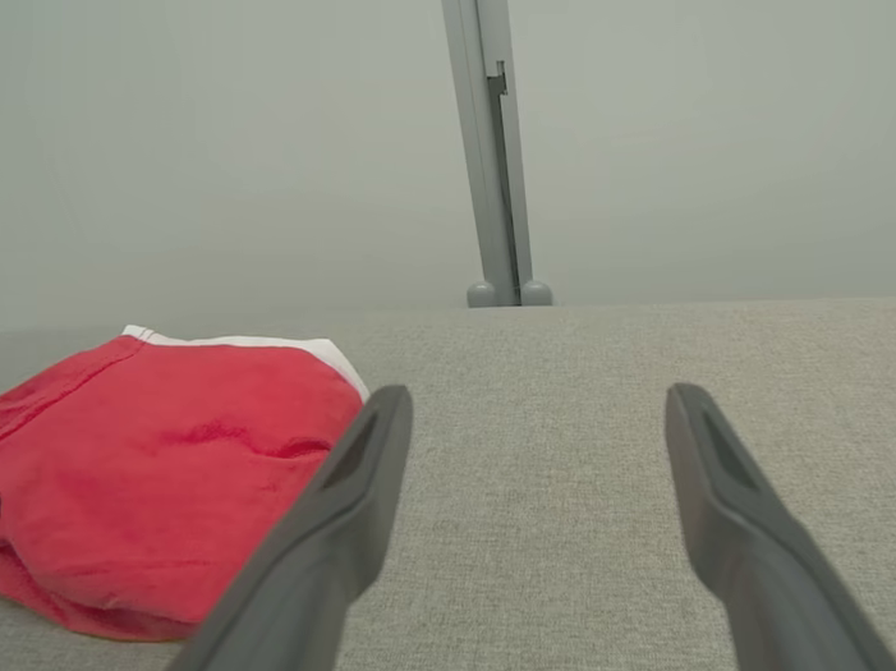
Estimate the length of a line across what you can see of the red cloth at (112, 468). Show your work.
Physical size ~ 13.6 cm
Opposite edges: (15, 599), (204, 345)
Apparent size = sqrt((204 - 15)**2 + (599 - 345)**2) = 317 px
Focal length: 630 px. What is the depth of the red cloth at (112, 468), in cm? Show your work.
Distance = focal length * physical size / apparent size = 630 * 13.6 / 317 = 27.0 cm
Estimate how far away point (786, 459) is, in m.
0.30
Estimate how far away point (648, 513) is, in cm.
27.8
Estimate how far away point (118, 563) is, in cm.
22.8
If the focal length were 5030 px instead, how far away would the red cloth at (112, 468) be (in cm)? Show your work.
Distance = focal length * physical size / apparent size = 5030 * 13.6 / 317 = 215.8 cm
